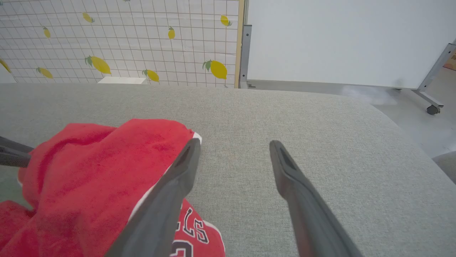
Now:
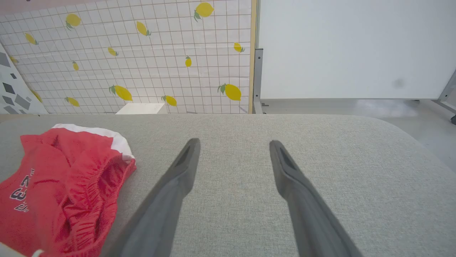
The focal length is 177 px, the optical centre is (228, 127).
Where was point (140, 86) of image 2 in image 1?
[120, 58]
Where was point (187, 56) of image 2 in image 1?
[170, 27]
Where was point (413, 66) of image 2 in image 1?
[397, 54]
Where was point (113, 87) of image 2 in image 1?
[89, 58]
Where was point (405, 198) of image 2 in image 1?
[375, 170]
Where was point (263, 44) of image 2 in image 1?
[251, 20]
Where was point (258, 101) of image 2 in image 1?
[245, 82]
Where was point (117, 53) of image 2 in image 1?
[93, 20]
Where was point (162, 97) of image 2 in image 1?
[143, 71]
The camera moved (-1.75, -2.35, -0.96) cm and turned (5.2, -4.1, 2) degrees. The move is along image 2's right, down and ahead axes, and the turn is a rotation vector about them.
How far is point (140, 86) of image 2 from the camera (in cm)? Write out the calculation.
Same point in image 1: (120, 58)
Lens distortion: small
Without the rotation = (120, 58) rotated by (-5.2, 4.1, -2) degrees = (138, 82)
Disparity in y = 82 - 86 = -4 px, too small to triangulate
Depth ≈ 91.3 cm
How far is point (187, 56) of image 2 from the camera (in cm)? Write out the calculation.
Same point in image 1: (170, 27)
Lens distortion: small
Without the rotation = (170, 27) rotated by (-5.2, 4.1, -2) degrees = (183, 51)
Disparity in y = 51 - 56 = -5 px, too small to triangulate
Depth ≈ 80.9 cm
